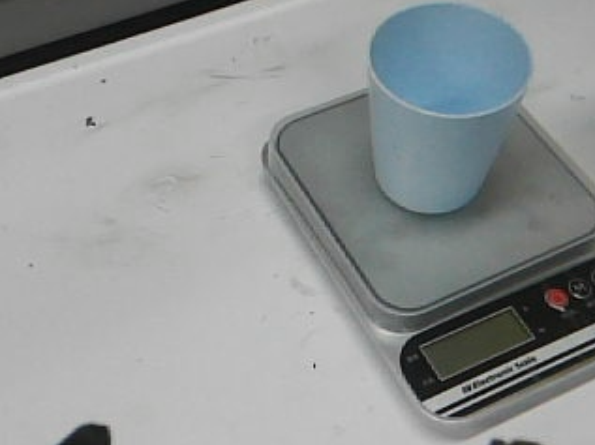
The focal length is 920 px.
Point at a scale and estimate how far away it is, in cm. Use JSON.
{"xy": [496, 303], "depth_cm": 45.6}
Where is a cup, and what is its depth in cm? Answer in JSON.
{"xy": [451, 64], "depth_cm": 45.6}
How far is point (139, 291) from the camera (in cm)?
48.4
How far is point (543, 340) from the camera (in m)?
0.445
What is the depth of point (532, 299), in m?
0.458
